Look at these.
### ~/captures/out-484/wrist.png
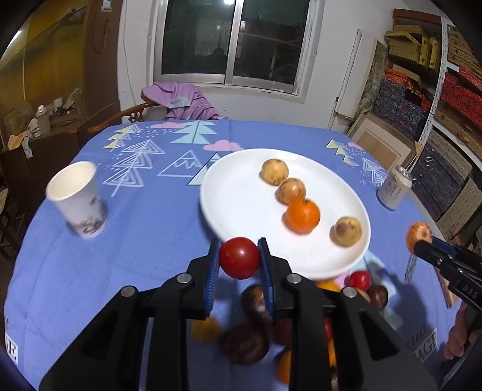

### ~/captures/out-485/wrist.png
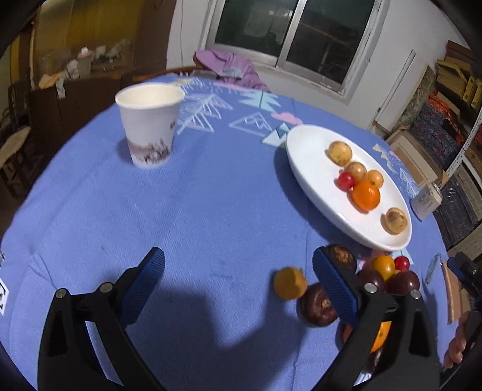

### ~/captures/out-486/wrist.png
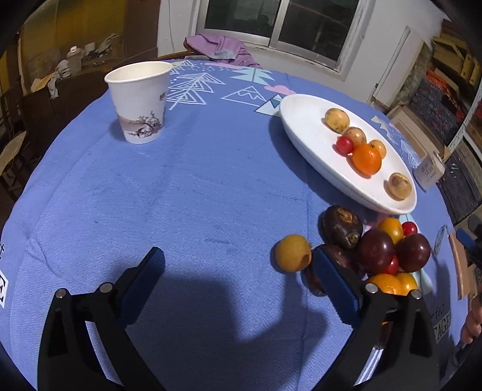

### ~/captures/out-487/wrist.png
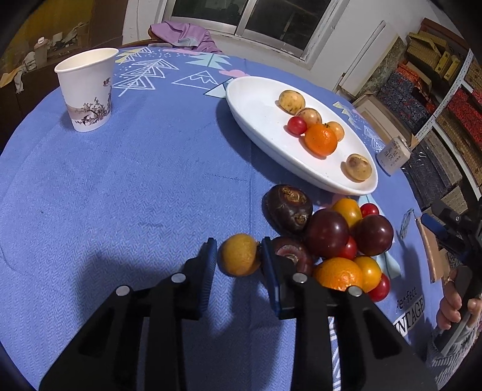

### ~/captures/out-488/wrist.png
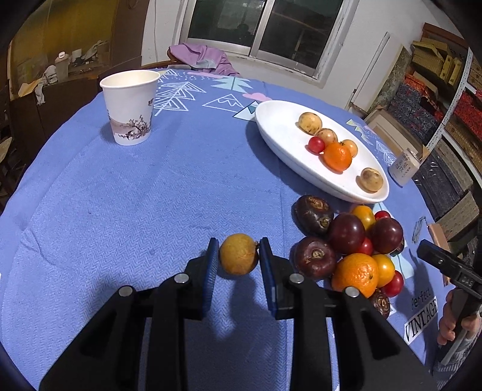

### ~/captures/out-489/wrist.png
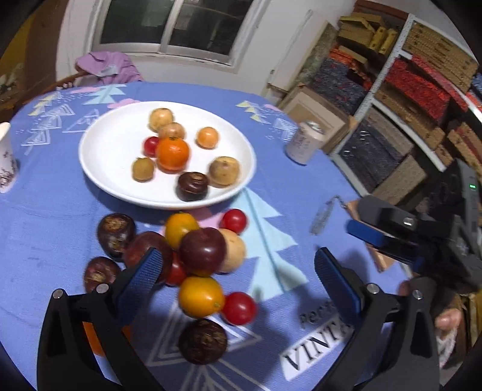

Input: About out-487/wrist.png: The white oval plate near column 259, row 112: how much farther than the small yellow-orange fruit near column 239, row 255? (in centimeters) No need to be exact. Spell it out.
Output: thirteen centimetres
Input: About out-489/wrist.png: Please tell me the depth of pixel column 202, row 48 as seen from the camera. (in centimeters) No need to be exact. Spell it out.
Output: one hundred four centimetres
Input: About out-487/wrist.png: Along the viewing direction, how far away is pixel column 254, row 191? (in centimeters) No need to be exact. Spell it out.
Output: seventeen centimetres
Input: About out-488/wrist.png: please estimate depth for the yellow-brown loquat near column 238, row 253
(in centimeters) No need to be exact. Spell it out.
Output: eleven centimetres
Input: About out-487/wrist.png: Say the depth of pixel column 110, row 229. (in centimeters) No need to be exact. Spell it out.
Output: eleven centimetres
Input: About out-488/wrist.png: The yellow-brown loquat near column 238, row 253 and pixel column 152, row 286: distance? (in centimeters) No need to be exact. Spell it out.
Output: seven centimetres
